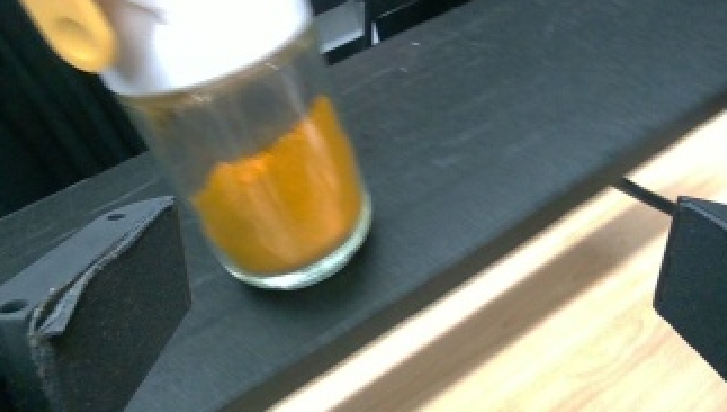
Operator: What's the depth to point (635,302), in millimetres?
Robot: About 354mm.
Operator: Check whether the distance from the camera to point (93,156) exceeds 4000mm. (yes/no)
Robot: no
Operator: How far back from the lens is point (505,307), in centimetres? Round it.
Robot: Somewhere near 38cm.
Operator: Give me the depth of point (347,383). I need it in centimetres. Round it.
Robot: About 36cm.
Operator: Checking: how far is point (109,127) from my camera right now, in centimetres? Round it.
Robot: Its depth is about 227cm.
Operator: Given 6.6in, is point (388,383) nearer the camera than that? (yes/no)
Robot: no
